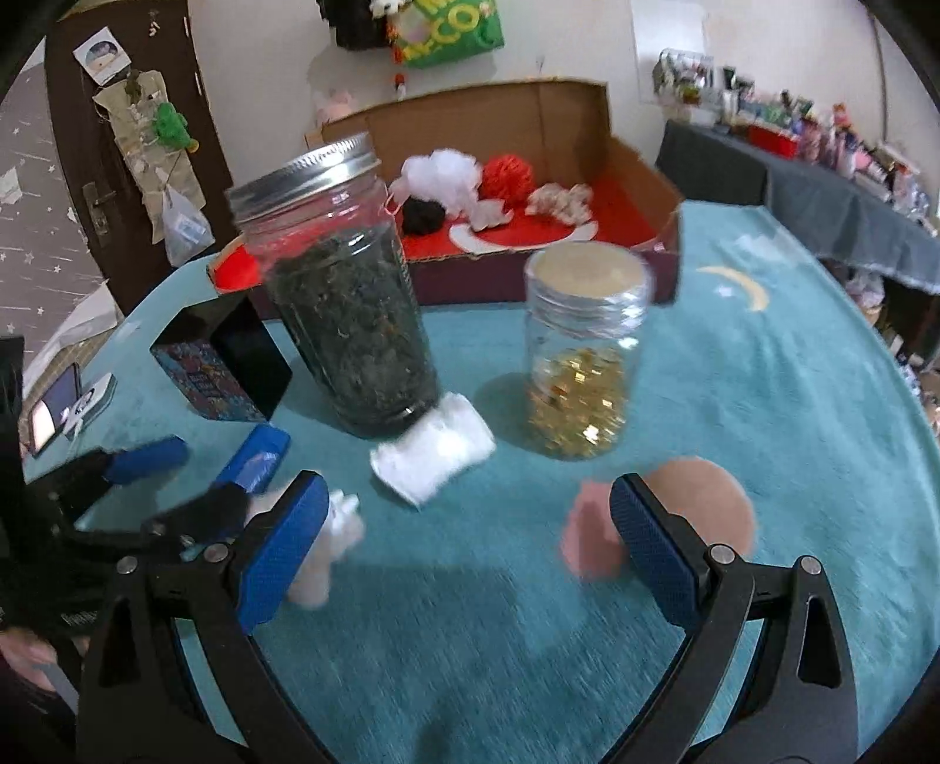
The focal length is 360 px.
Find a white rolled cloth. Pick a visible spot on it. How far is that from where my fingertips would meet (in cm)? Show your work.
Where the fingertips would meet: pixel (470, 474), depth ≈ 12.9 cm
White rolled cloth: pixel (435, 456), depth ≈ 13.8 cm
Ahead = object depth − fingertip depth = 13.8 − 12.9 = 0.9 cm
Right of the fingertips ≈ -1.3 cm
Down from the fingertips ≈ -0.5 cm
Straight-line distance = √(ahead² + right² + down²) = √(0.9² + (-1.3)² + (-0.5)²) = 1.7 cm
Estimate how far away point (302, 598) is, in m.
0.108
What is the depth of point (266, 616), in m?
0.061
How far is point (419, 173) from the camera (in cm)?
32.4
